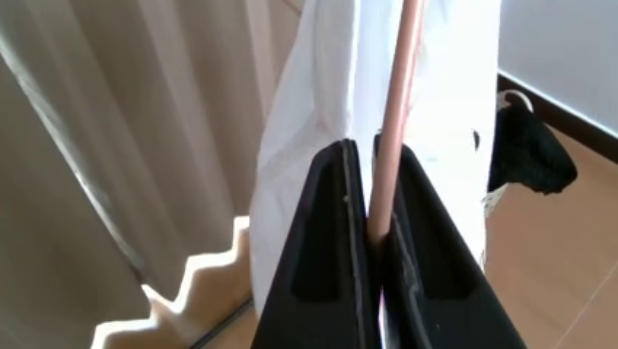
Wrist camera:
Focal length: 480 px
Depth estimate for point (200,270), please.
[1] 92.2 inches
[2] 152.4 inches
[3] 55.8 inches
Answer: [3] 55.8 inches
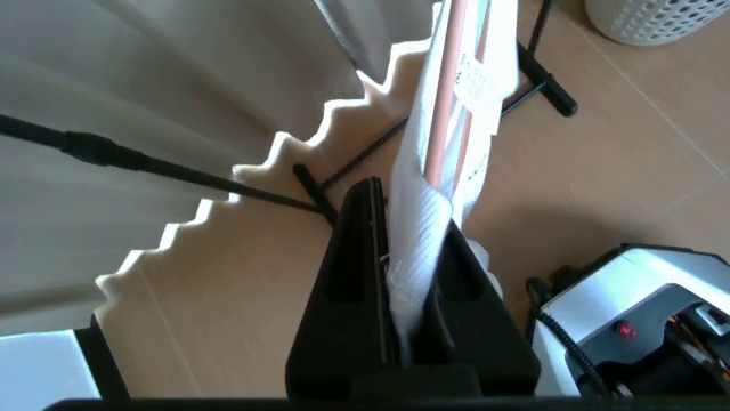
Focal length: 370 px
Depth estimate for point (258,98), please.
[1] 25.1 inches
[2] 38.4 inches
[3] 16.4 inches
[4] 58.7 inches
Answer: [2] 38.4 inches
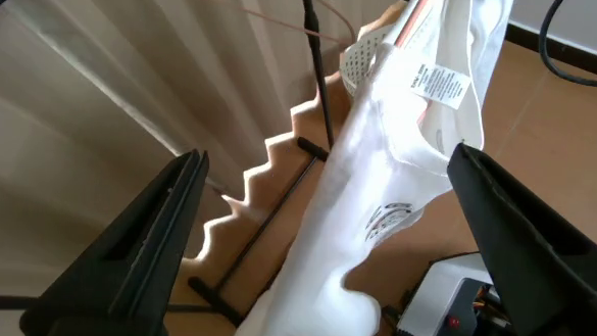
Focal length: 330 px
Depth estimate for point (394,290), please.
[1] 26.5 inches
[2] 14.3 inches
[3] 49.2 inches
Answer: [3] 49.2 inches
